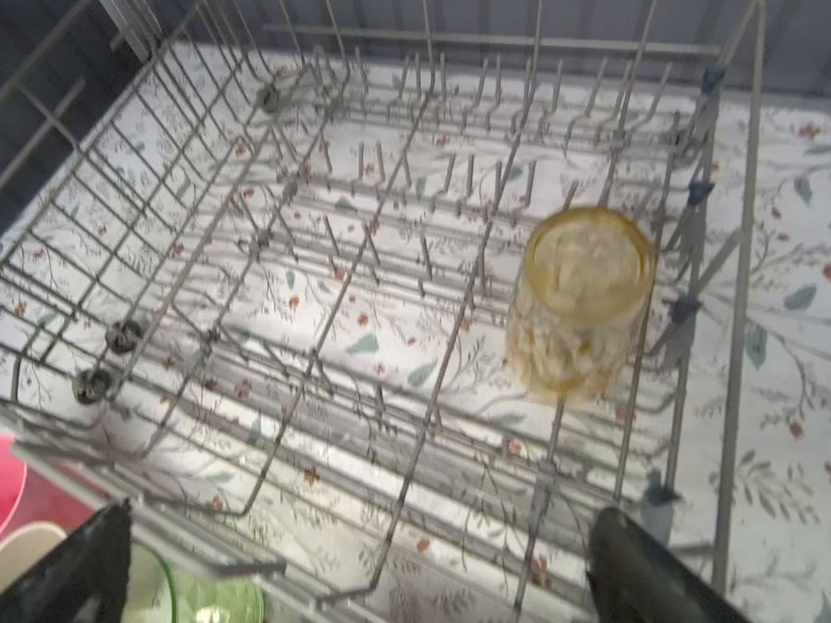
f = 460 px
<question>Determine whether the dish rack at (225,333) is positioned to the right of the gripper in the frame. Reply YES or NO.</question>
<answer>NO.</answer>
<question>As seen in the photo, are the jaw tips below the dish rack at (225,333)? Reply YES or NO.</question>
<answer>YES.</answer>
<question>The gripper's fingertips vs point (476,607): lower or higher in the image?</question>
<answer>Higher.</answer>
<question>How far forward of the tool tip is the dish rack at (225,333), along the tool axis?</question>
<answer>Roughly 324 mm.</answer>
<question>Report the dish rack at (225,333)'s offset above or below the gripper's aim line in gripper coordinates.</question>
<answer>171 mm down.</answer>
